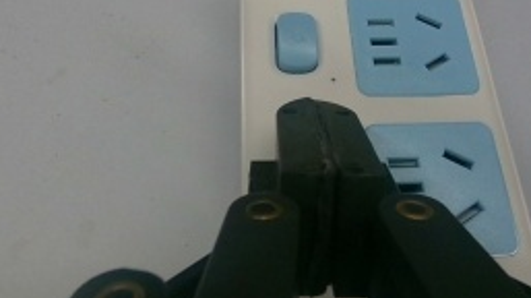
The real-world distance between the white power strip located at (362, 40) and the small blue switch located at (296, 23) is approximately 1.9 cm.
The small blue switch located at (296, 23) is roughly 1.1 cm across.
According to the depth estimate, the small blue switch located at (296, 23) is 12.7 cm from the camera.
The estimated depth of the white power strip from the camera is 12.7 cm.
